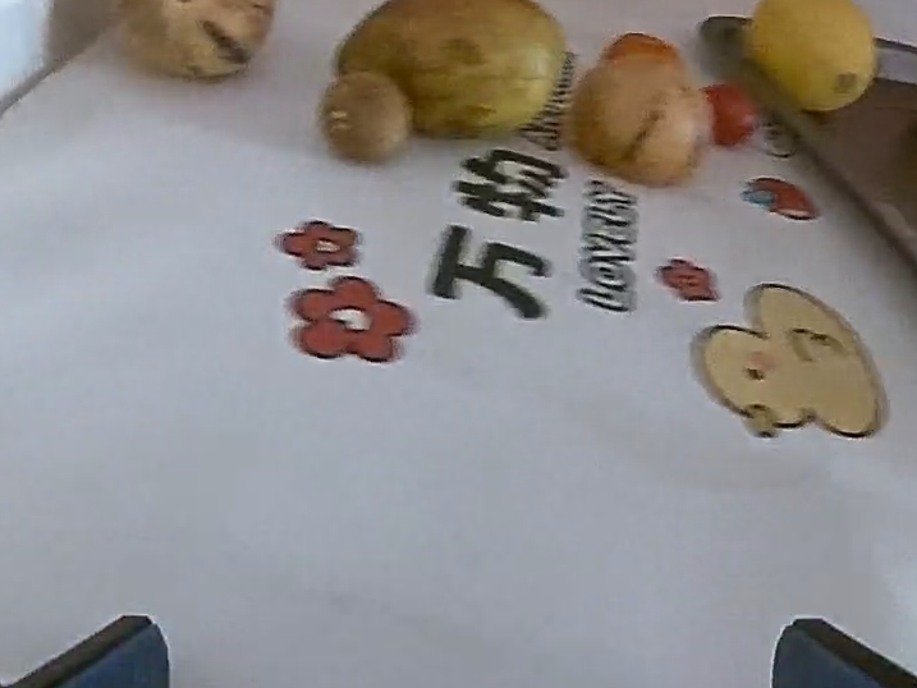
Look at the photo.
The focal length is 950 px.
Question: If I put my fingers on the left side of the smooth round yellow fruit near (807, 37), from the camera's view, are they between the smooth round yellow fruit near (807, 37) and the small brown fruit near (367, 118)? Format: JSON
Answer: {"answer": "yes"}

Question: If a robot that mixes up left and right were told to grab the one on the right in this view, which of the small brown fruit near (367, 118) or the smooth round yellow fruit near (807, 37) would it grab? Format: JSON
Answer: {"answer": "the small brown fruit"}

